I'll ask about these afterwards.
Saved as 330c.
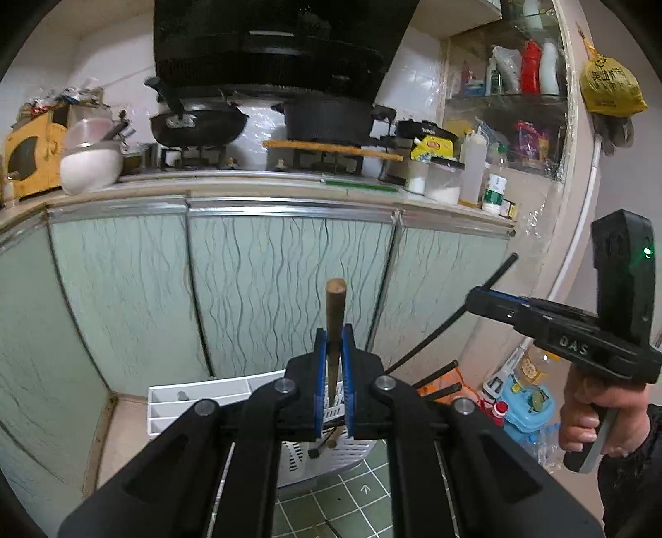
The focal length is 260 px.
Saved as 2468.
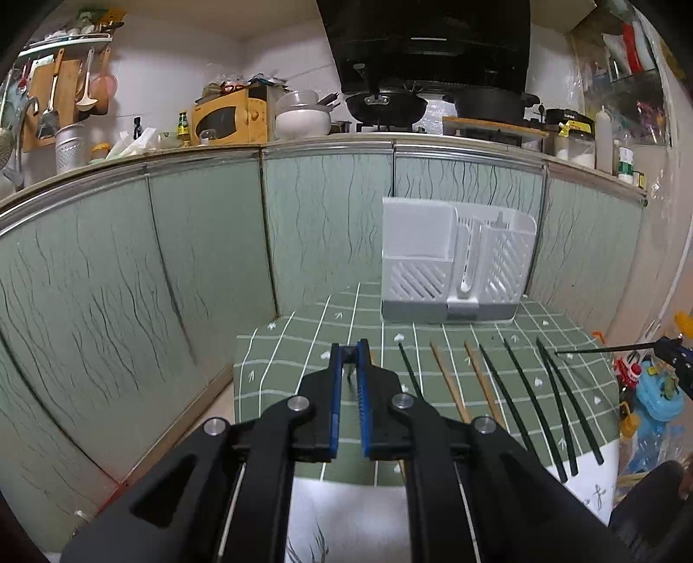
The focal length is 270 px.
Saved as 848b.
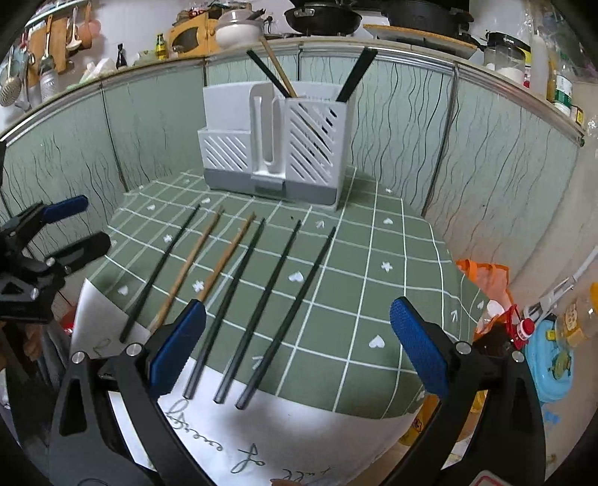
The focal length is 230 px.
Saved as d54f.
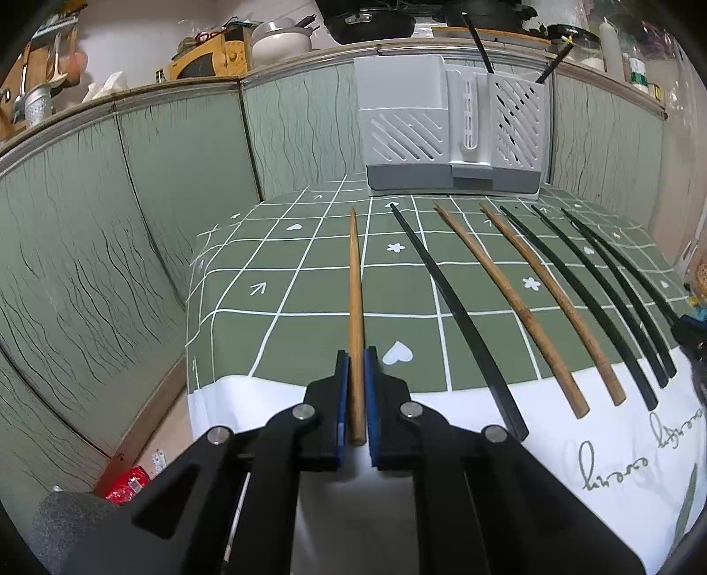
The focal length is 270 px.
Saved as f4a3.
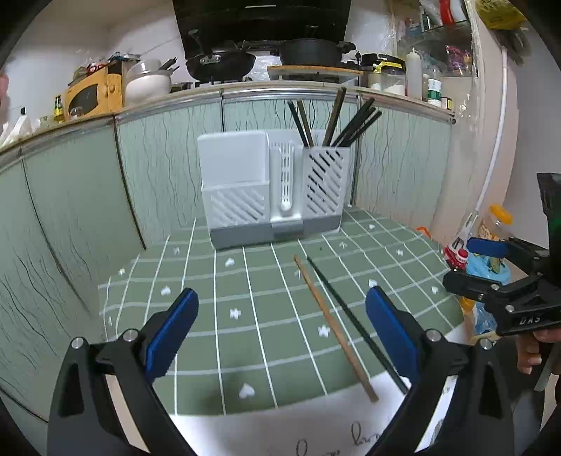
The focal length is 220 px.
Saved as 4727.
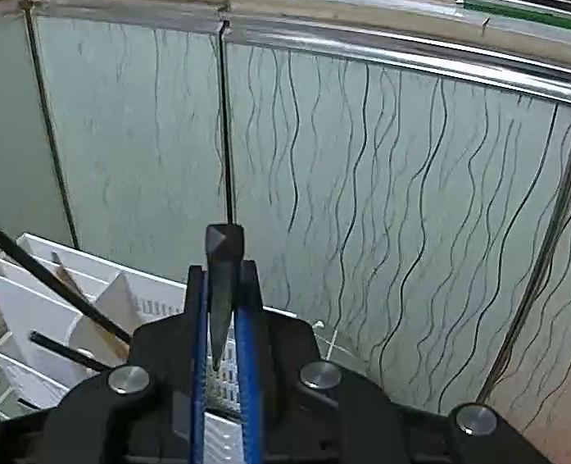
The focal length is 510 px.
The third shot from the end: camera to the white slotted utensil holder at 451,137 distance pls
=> 26.9 cm
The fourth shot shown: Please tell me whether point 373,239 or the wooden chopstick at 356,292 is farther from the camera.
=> point 373,239
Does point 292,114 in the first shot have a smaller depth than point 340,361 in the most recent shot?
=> no
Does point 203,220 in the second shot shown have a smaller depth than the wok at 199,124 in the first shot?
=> no
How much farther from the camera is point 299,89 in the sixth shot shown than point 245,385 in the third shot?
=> 43.6 cm
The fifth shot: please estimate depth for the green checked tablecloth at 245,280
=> 29.5 cm
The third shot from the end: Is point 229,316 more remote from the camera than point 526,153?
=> no
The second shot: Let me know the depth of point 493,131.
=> 74.2 cm
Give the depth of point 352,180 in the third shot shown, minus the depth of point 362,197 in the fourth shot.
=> 10.1 cm
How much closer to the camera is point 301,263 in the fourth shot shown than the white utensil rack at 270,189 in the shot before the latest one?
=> 12.3 cm
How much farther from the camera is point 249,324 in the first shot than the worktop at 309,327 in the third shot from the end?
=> 43.7 cm
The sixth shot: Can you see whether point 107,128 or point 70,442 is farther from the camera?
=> point 107,128
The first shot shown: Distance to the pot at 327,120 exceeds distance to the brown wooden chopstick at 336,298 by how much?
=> 53.2 cm
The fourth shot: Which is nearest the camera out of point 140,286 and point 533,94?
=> point 533,94
